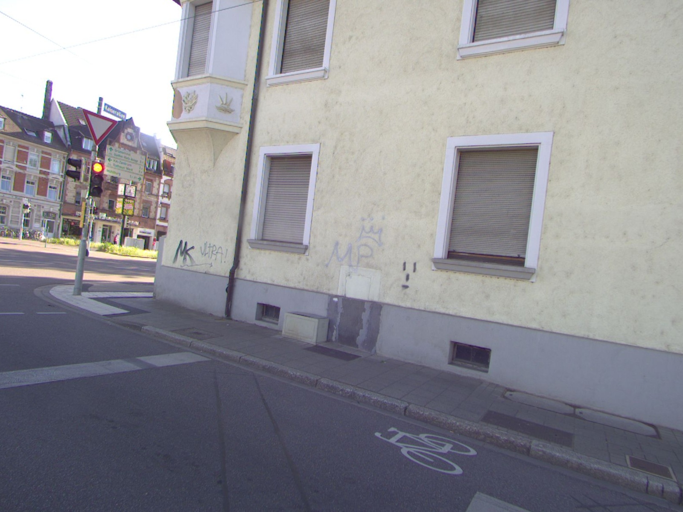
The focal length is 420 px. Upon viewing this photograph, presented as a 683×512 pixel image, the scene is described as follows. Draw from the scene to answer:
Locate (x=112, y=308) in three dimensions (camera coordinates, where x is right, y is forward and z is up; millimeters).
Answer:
(-4932, 8940, -1080)

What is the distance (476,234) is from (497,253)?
439 millimetres

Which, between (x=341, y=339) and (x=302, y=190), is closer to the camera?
(x=341, y=339)

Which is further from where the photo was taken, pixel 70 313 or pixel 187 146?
pixel 187 146

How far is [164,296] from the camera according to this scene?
33.1ft

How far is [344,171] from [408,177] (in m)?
1.28

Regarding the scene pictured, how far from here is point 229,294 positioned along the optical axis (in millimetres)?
8872

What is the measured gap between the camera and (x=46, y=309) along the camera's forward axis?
799cm

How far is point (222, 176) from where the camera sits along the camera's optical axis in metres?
9.46

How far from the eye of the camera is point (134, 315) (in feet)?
27.5

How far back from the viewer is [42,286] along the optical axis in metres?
11.0

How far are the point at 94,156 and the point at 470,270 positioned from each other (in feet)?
206

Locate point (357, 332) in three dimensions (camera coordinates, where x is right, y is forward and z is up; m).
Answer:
(0.28, 7.39, -1.30)

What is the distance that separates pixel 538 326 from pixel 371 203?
329cm

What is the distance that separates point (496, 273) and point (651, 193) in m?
2.12

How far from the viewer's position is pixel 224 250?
929cm

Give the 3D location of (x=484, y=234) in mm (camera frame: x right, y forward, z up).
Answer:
(2237, 6644, 314)

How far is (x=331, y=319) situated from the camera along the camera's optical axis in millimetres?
7679

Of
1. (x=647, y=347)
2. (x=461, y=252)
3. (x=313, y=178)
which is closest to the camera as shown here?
(x=647, y=347)

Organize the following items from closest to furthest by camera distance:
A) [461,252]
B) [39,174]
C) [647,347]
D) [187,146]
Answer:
[647,347]
[461,252]
[187,146]
[39,174]

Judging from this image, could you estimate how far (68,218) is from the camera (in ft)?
180

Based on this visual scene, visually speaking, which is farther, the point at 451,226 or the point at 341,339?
the point at 341,339

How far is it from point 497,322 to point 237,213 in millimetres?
5718
